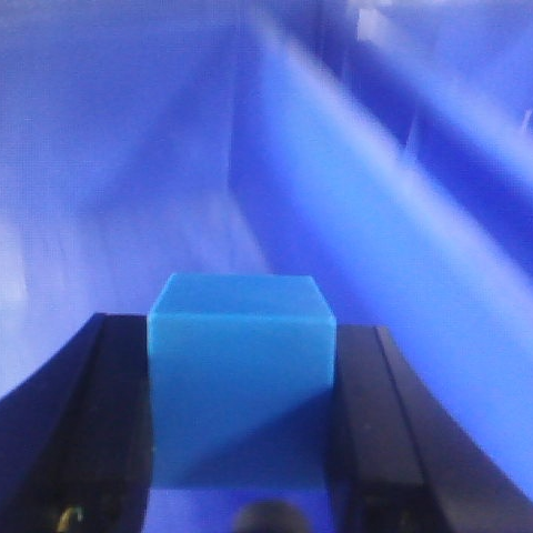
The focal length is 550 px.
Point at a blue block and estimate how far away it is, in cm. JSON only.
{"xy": [241, 344], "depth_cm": 9.4}
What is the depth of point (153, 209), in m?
0.48
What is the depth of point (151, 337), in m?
0.09
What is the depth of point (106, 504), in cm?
7.0
